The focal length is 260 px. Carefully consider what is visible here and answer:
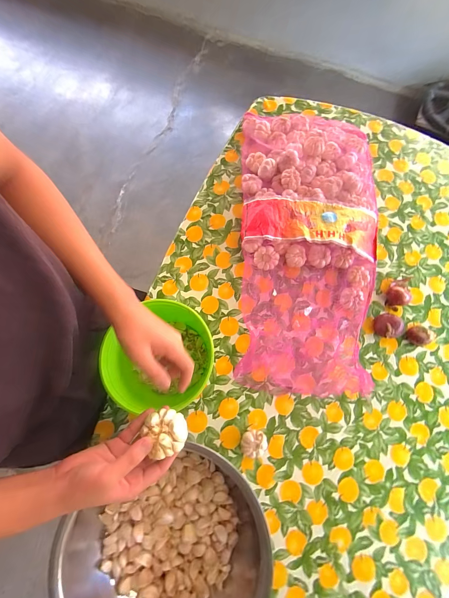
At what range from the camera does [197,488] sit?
0.549 metres

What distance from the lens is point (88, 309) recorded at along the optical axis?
1.417 ft

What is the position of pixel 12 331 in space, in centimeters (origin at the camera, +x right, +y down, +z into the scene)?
(-20.4, 3.2, 25.5)

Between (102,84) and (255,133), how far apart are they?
1.477 metres

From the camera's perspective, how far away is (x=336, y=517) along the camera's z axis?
0.574 metres

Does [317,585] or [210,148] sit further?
[210,148]

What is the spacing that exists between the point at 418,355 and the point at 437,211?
0.429 m

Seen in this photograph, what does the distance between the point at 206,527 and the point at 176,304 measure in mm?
447

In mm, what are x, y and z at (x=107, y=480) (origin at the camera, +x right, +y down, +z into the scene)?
(-142, 220, 321)

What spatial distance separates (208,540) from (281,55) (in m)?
2.433

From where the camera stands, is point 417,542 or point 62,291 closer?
point 62,291

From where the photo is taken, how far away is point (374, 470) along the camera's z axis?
599 mm

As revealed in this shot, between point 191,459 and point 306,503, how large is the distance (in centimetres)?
27.2

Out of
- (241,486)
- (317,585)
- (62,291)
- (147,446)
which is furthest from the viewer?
(317,585)

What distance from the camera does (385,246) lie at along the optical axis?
73.4cm

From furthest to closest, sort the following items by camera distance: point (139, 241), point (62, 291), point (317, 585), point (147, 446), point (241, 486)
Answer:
point (139, 241), point (317, 585), point (241, 486), point (147, 446), point (62, 291)

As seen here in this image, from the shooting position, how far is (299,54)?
170.9 centimetres

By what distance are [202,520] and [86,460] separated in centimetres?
31.6

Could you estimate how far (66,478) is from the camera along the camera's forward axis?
330mm

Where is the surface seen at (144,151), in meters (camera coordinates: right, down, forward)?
(-0.502, -0.923, 1.655)

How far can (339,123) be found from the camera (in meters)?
0.801

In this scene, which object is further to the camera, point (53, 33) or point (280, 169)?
point (53, 33)

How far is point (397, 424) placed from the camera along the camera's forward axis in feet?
2.043
